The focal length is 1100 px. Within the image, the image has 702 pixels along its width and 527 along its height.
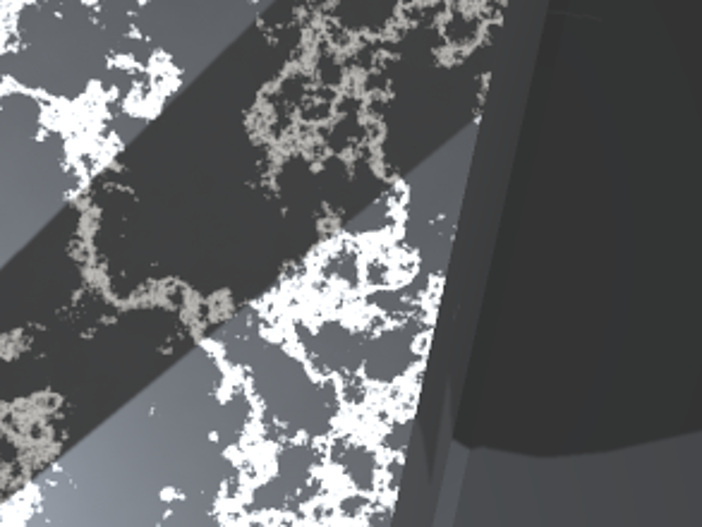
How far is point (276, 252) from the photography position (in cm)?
79.3

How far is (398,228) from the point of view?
0.802 m

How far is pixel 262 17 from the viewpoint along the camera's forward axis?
0.790 meters

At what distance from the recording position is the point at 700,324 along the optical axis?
136mm

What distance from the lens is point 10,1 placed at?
77.1 centimetres

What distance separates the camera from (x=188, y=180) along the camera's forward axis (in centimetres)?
78.5

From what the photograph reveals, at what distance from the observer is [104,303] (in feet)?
2.559
